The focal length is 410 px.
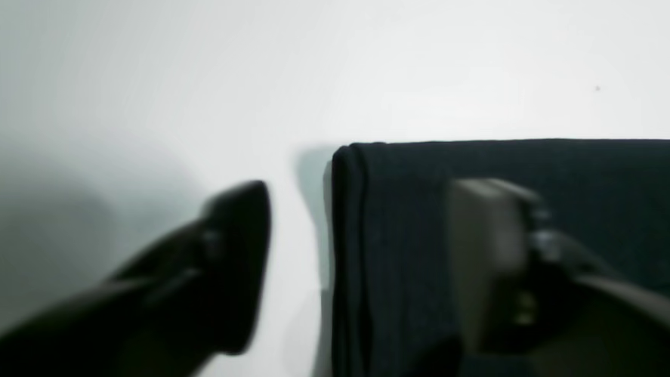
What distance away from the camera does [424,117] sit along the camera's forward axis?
0.765 ft

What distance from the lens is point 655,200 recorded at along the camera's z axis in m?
0.20

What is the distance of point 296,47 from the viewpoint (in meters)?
0.24

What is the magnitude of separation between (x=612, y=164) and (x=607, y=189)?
0.01m

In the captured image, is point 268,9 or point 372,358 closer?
point 372,358

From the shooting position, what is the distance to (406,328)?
7.17 inches

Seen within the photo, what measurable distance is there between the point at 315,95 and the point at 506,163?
11.1 centimetres

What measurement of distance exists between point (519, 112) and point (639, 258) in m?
0.10

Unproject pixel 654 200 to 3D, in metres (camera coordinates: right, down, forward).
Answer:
(0.166, 0.006, 0.200)

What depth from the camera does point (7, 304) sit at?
219 mm

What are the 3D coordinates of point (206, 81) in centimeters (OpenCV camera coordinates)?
(-7.1, -5.9, 23.9)

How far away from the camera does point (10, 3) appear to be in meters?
0.25

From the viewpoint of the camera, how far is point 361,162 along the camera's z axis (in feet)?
0.68

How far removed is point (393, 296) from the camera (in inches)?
7.29

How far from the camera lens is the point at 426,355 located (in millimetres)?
180

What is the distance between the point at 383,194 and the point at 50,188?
17.7cm

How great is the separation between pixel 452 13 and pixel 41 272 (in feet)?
0.88

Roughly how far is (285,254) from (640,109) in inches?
8.89

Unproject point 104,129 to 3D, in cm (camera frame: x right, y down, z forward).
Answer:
(-12.5, -3.2, 23.6)
